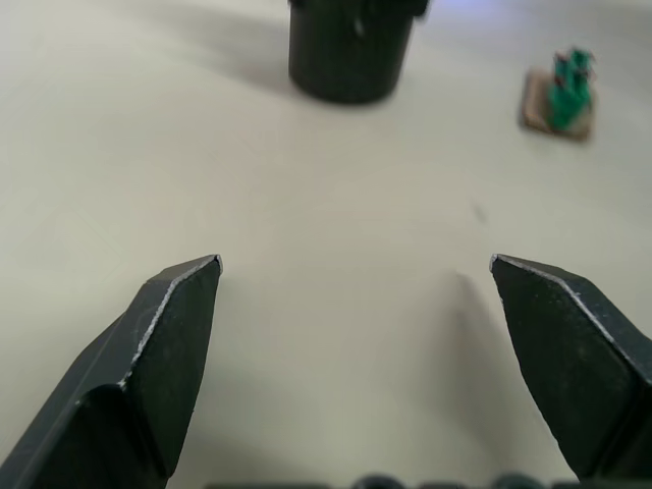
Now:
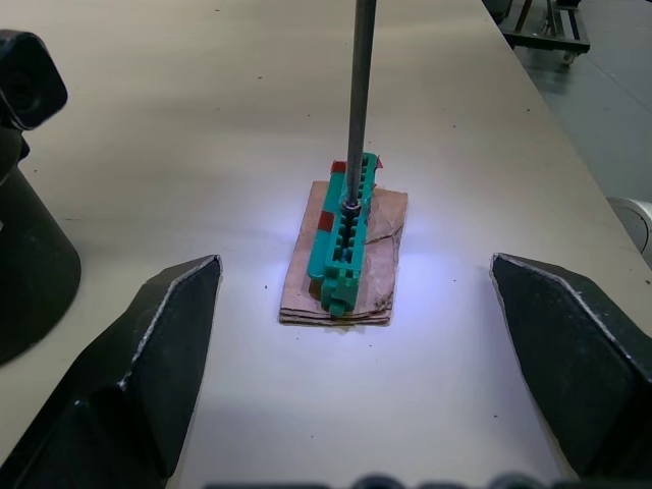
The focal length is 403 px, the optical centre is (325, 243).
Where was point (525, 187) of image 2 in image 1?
out of view
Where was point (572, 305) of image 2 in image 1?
on the gripper
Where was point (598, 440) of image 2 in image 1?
on the gripper
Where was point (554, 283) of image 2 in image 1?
on the gripper
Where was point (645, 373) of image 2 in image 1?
on the gripper
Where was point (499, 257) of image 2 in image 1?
on the gripper
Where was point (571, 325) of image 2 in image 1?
on the gripper
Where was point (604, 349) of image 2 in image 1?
on the gripper
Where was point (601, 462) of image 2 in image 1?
on the gripper
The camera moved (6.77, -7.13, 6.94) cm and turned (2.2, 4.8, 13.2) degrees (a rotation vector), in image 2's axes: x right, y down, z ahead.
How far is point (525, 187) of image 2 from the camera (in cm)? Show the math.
Same point in image 1: out of view, so can't triangulate
Estimated depth ≈ 12.6 cm
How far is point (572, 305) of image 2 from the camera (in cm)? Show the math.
Same point in image 1: it moves with the camera, so can't triangulate
Estimated depth ≈ 7.0 cm
